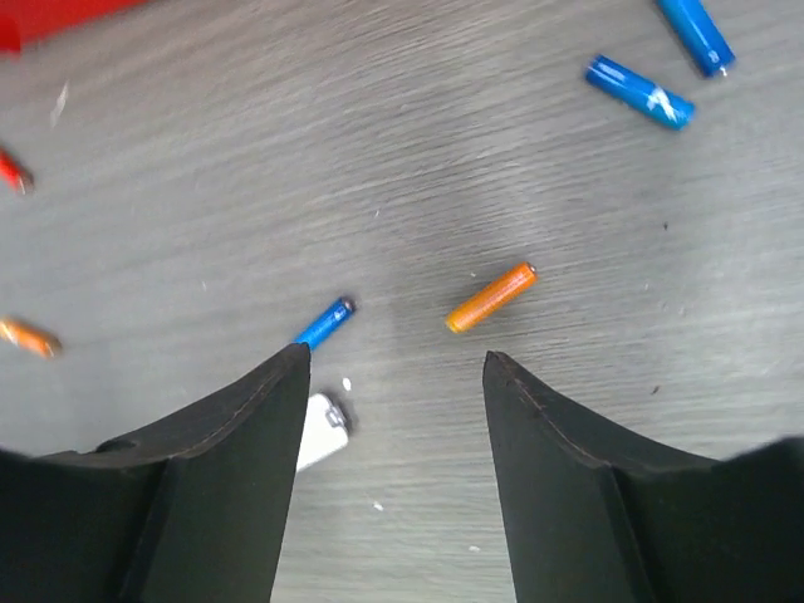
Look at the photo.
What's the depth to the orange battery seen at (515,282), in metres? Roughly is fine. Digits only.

0.20

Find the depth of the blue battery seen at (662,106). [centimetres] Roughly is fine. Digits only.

18

